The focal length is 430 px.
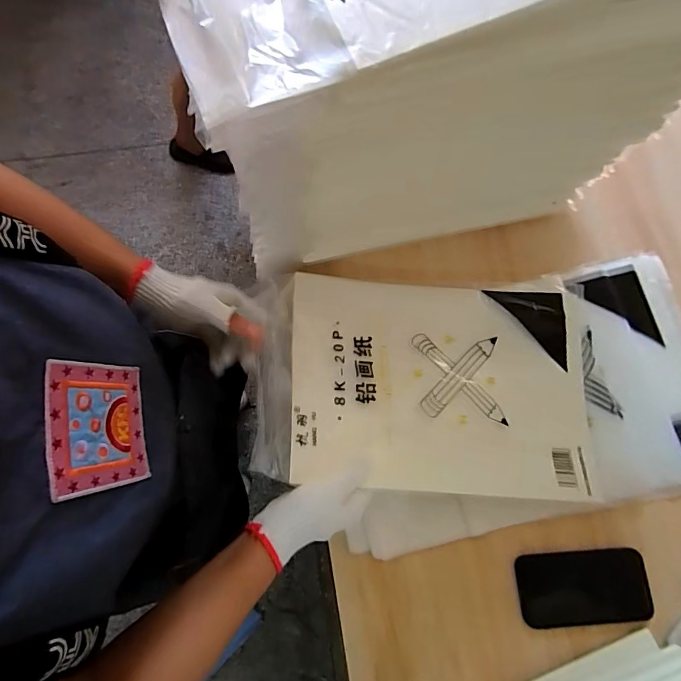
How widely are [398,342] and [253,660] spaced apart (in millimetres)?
1094

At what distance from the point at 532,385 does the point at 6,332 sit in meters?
0.541

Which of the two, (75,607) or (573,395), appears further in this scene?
(573,395)

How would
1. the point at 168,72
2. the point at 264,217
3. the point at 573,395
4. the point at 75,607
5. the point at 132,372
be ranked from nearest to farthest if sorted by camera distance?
the point at 75,607
the point at 132,372
the point at 264,217
the point at 573,395
the point at 168,72

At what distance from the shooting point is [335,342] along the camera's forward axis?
1.698ft

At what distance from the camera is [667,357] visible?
23.92 inches

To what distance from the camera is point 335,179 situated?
15.00 inches

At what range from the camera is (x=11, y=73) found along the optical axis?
1535 mm

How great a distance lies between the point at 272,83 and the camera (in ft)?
0.773

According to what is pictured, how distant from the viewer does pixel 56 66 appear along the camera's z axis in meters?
1.552

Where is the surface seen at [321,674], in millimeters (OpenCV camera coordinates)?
(-59, 883, 1116)

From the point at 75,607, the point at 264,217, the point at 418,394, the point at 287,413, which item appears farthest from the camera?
the point at 418,394

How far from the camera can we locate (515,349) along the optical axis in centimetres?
57.1

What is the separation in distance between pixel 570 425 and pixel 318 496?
1.064ft

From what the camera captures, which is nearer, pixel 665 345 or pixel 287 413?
pixel 287 413

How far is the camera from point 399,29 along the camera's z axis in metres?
0.255

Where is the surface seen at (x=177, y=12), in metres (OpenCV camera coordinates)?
(-0.106, -0.209, 0.266)

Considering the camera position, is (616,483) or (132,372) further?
(616,483)

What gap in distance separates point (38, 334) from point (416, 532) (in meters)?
0.433

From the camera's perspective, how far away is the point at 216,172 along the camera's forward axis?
1450mm

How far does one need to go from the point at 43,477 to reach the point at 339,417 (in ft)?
1.019

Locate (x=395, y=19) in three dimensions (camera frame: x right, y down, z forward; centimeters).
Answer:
(2.9, -18.3, 25.5)

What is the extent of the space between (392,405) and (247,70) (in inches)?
14.28
